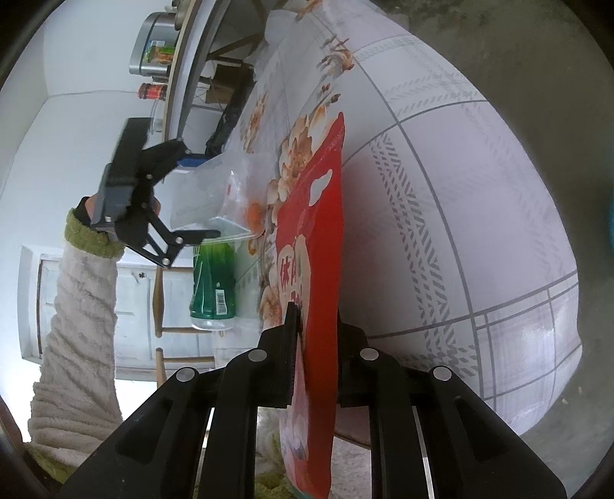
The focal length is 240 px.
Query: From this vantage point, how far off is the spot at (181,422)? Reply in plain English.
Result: The spot at (181,422) is at a depth of 4.6 centimetres.
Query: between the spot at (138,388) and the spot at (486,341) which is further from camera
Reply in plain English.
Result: Of the spot at (138,388) and the spot at (486,341), the more distant from the viewpoint is the spot at (138,388).
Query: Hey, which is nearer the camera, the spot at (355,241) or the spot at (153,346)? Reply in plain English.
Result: Checking the spot at (355,241) against the spot at (153,346), the one with less depth is the spot at (355,241).
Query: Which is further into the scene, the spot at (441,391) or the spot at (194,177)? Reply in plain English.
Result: Depth comparison of the spot at (441,391) and the spot at (194,177): the farther is the spot at (194,177).
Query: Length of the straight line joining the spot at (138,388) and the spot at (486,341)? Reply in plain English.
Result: The straight-line distance between the spot at (138,388) and the spot at (486,341) is 219.4 centimetres.
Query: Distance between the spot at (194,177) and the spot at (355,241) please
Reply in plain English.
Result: The Euclidean distance from the spot at (194,177) to the spot at (355,241) measures 23.4 centimetres.
